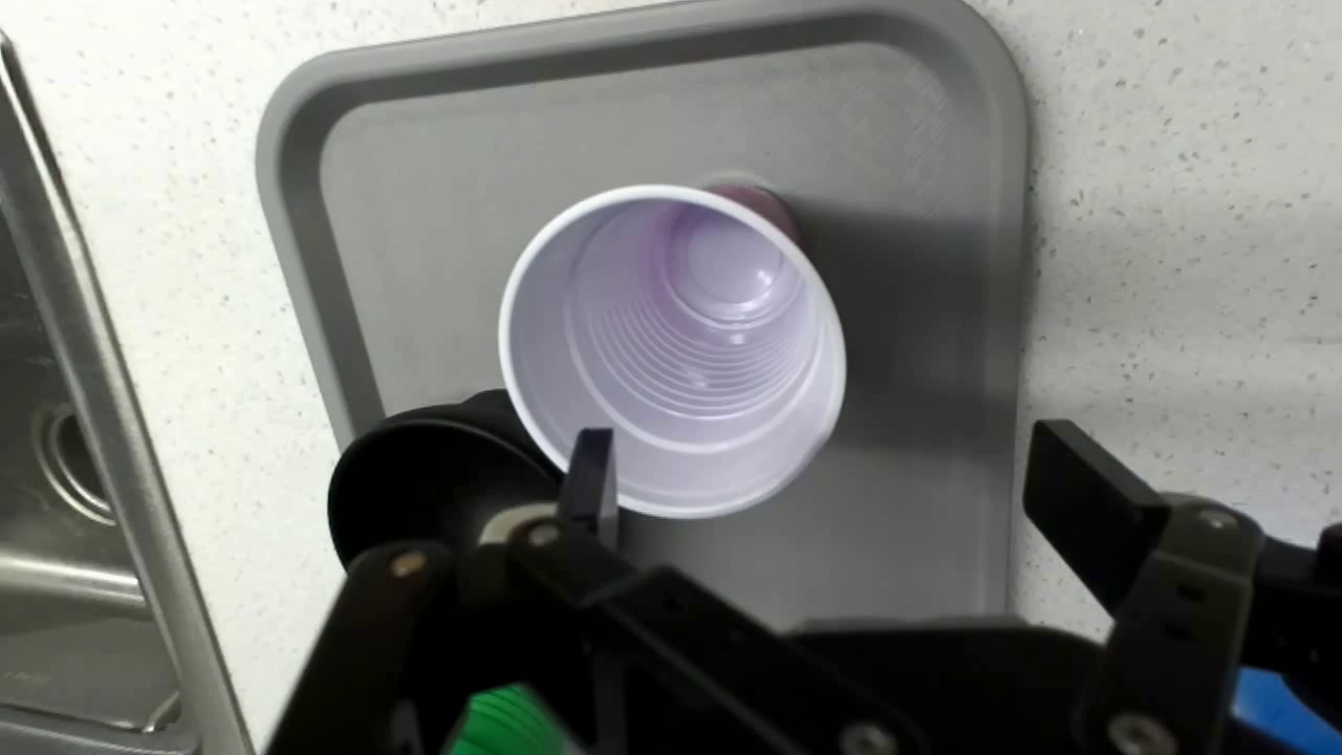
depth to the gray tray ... 32.8 centimetres
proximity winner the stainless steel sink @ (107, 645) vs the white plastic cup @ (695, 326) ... the white plastic cup
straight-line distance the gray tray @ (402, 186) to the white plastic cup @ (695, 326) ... 14.0 centimetres
